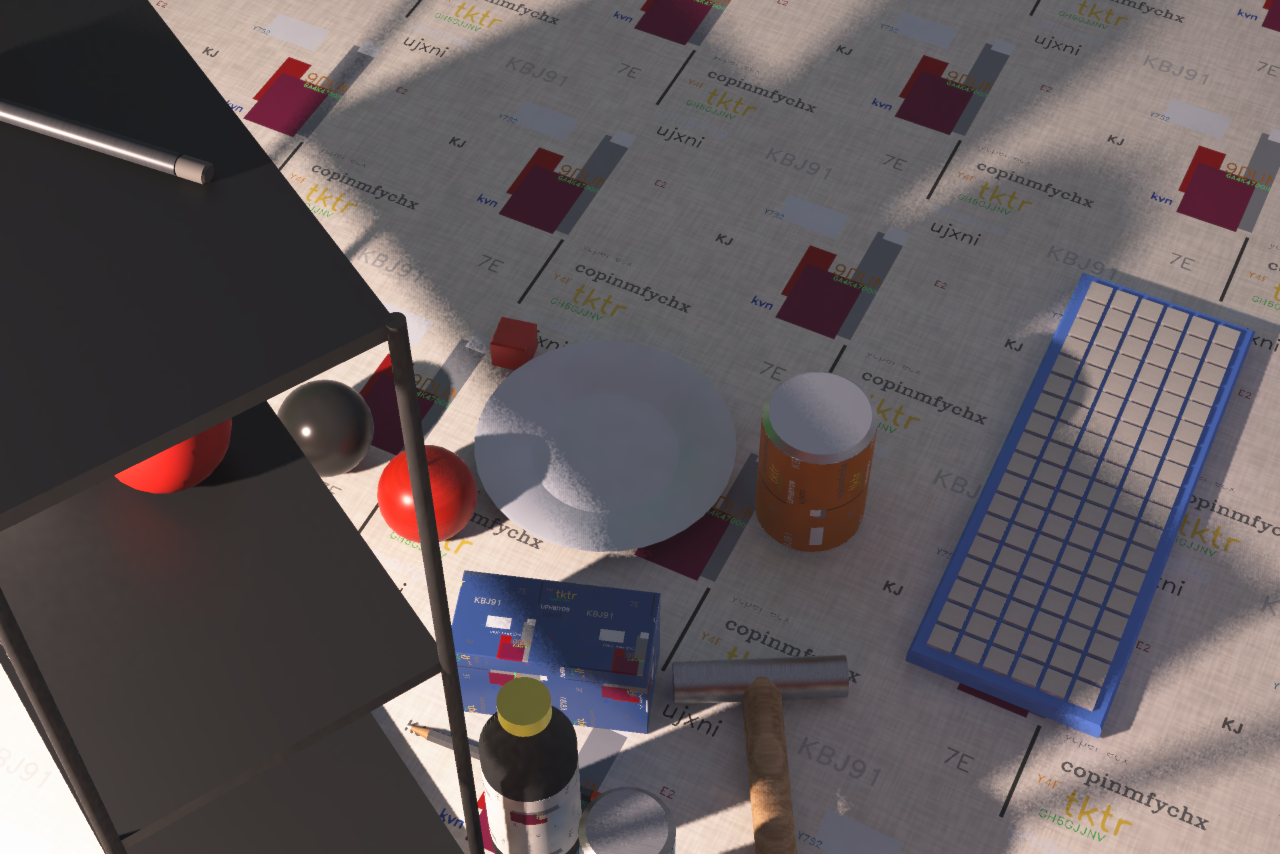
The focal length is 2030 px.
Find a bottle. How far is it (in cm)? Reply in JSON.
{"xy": [530, 773], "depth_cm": 112.6}
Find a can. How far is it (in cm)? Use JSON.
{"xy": [815, 460], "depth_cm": 127.4}
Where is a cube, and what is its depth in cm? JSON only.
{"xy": [513, 343], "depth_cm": 143.5}
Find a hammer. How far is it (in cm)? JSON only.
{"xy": [764, 724], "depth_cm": 125.4}
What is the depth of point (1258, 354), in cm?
146.2
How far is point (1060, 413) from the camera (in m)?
1.413
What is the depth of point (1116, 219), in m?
1.541
